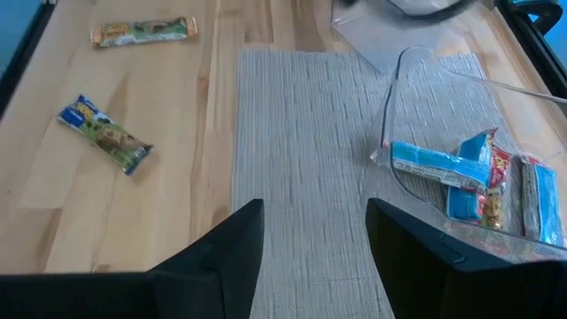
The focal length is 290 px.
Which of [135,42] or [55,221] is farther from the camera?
[135,42]

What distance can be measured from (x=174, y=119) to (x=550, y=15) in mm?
618

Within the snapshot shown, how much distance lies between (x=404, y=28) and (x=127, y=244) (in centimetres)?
49.0

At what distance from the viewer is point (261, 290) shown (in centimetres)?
26.8

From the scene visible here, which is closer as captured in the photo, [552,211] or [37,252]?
[37,252]

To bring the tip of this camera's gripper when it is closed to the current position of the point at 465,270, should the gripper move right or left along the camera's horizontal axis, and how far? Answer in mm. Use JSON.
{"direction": "right", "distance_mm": 24}

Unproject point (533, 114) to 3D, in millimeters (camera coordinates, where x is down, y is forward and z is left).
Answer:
(-64, 401, -344)

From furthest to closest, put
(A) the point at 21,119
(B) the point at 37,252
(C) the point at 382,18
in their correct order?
(C) the point at 382,18, (A) the point at 21,119, (B) the point at 37,252

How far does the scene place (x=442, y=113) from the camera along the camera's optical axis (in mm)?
387

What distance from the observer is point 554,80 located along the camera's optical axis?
425 millimetres

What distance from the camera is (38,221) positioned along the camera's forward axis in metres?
0.278

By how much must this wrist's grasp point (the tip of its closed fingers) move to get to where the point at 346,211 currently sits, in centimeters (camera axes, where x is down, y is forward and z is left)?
(3.7, 20.1, -5.1)

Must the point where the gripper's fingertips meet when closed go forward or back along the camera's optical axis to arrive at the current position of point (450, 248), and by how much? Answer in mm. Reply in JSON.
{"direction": "back", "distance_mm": 44}

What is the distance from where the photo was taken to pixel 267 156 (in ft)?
1.093

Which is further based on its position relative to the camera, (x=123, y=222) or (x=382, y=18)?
(x=382, y=18)

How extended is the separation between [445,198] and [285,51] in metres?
0.285

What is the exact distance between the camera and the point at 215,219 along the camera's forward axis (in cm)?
29.5

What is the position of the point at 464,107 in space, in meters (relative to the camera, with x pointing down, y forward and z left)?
(-0.073, 0.395, -0.243)

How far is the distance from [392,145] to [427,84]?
0.143 metres

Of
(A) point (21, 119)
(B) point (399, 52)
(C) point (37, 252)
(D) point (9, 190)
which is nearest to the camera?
(C) point (37, 252)

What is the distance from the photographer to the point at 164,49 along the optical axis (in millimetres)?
397

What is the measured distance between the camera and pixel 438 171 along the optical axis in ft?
1.001

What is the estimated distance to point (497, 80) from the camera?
0.427 metres

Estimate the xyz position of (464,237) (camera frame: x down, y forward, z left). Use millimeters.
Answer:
(76, 282, -173)

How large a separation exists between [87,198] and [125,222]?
5.0cm

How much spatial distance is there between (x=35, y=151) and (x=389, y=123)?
41.2 centimetres

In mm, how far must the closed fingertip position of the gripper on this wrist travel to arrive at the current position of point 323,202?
207
